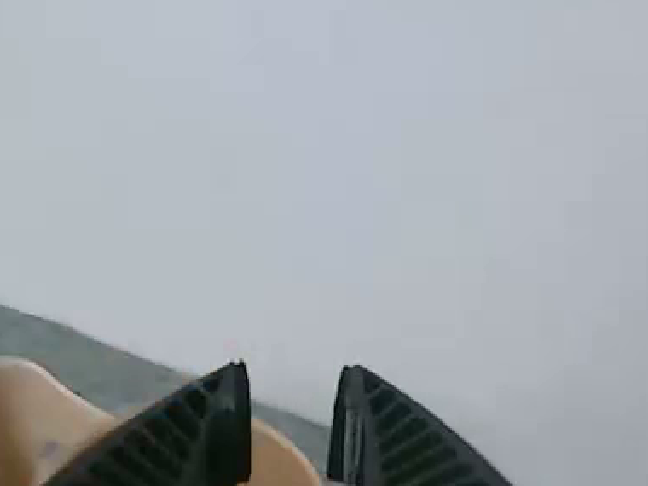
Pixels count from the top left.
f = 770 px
Operator: what is distance between the spot at pixel (x=335, y=328) and the spot at pixel (x=34, y=109)
Give it in cm. Round it.
Robot: About 22 cm
Operator: Estimate how far from the lens the spot at pixel (x=396, y=323) is. Give it in cm. Round it.
Robot: About 45 cm
Operator: Along the viewing direction, how far away is the spot at pixel (x=7, y=464) (cm)? Round it.
Robot: About 30 cm
Operator: The spot at pixel (x=645, y=156) and the spot at pixel (x=14, y=91): how much farther off is the second one (cm)? Round it.
Robot: About 11 cm
Operator: What's the spatial distance between the spot at pixel (x=410, y=239) and the spot at pixel (x=7, y=464) (cm)? Round it.
Robot: About 22 cm
Operator: From this vantage point, how far off is the spot at pixel (x=410, y=239) (cm)? Round it.
Robot: About 42 cm
Operator: Work out how far the spot at pixel (x=34, y=109) is from the camera's viewpoint. Give it in cm. Round it.
Robot: About 46 cm
Operator: Find the distance between the spot at pixel (x=396, y=323) and the spot at pixel (x=645, y=156). Give it in cm. Round it.
Robot: About 16 cm
